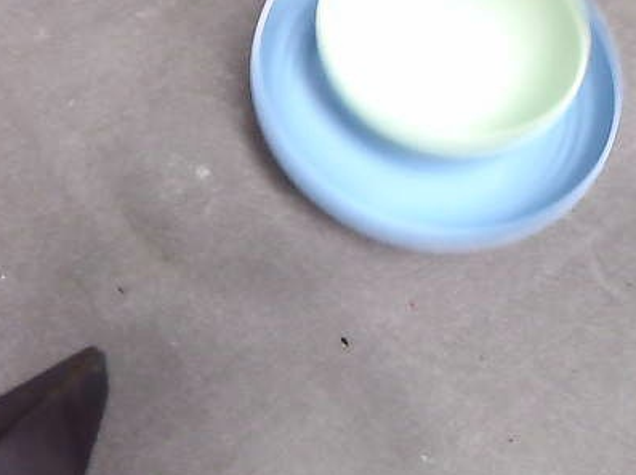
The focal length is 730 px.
L/R offset to the blue plate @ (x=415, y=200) from the tips? Answer in a sentence.
Compared with the fingertips, the blue plate sits off to the side by 1.9 cm to the right.
Could you tell me the side and height adjustment to line the gripper up with the green bowl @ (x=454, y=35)? Answer in a sentence.
The sideways and vertical offset from the gripper's axis to the green bowl is 4.3 cm to the right and 0.7 cm up.
